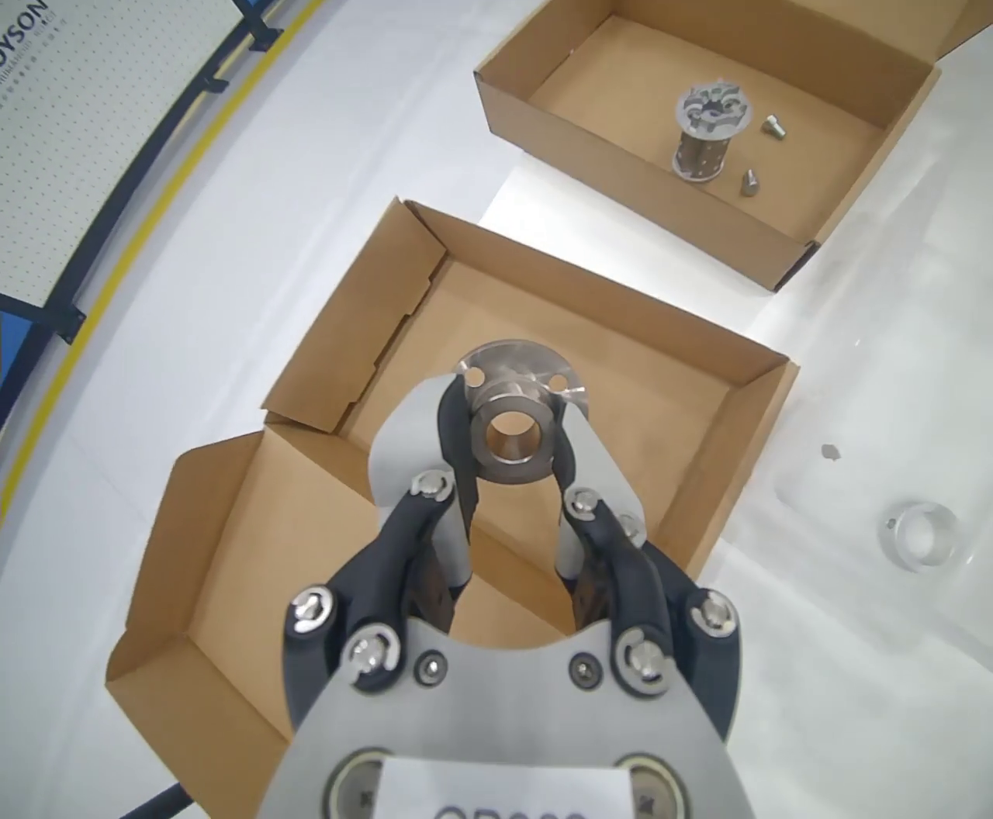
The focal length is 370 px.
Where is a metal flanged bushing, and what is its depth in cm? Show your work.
Pixel: (515, 382)
Edges: (512, 340), (540, 479)
Span in the image = sqrt((540 - 512)^2 + (479 - 340)^2) = 142 px
True span ≈ 5.4 cm
Depth = focal length * true span / span in the image = 370 * 5.4 / 142 = 14.1 cm
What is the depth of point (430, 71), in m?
1.209
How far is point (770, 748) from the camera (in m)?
0.233
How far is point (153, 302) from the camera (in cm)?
126.2
